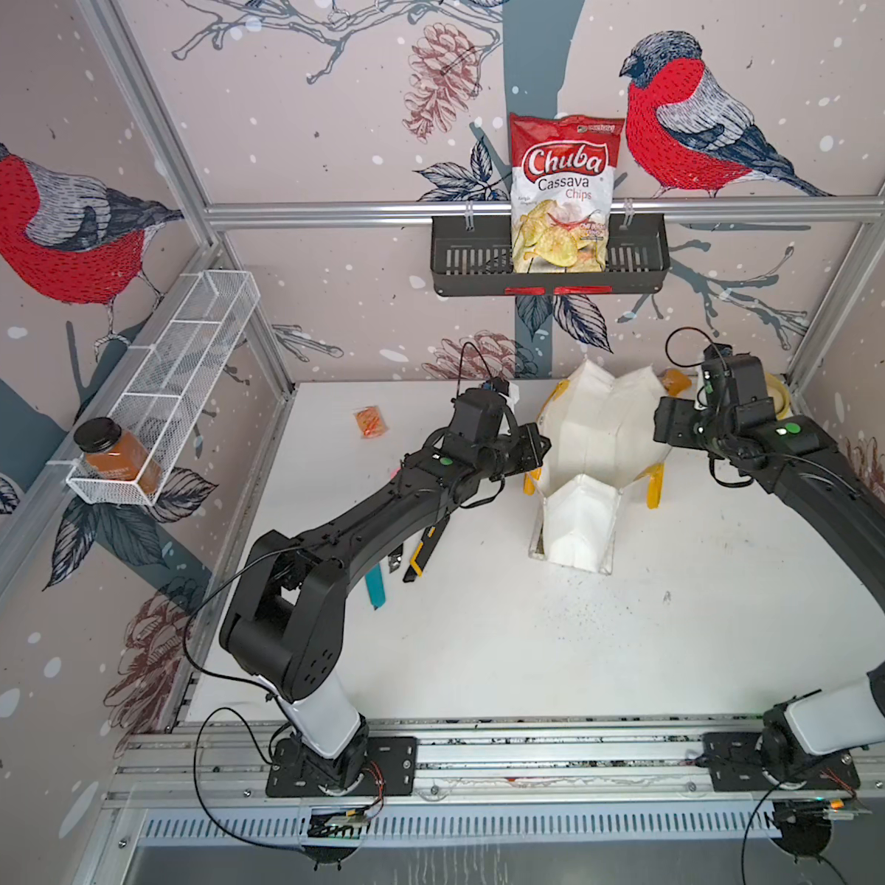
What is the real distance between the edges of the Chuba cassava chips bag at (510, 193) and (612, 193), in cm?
16.6
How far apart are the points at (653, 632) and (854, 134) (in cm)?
88.1
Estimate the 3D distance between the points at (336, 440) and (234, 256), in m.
0.405
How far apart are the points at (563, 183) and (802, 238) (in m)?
0.513
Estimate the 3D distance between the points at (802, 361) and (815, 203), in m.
0.365
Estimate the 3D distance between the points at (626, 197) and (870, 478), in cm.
70.3
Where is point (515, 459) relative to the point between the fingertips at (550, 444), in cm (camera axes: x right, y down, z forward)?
-5.8, 1.8, -10.6
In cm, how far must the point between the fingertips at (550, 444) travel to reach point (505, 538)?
21.9
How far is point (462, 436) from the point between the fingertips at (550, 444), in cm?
22.6
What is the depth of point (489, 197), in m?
0.971
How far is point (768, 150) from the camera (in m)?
0.911
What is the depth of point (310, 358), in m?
1.226
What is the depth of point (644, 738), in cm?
77.6
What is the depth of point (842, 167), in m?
0.914
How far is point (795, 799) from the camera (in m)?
0.724
